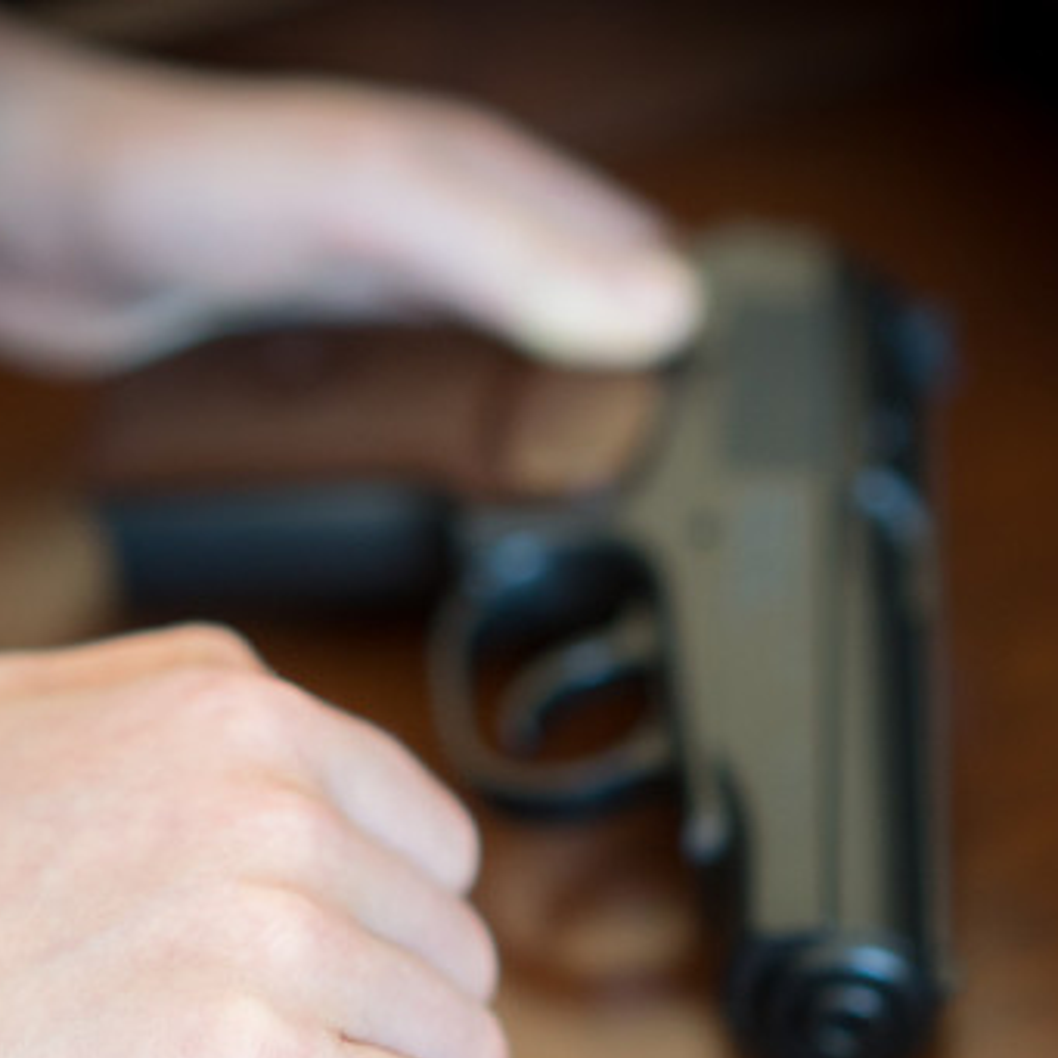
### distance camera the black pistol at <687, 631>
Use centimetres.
It's 44 centimetres away.

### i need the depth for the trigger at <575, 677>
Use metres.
Its depth is about 0.45 metres.

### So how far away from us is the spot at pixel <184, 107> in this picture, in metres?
I'd estimate 0.49 metres.

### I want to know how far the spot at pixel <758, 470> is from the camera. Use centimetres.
46 centimetres, roughly.

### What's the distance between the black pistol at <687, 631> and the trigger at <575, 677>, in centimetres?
2 centimetres or so.

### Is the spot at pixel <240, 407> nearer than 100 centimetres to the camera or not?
Yes.

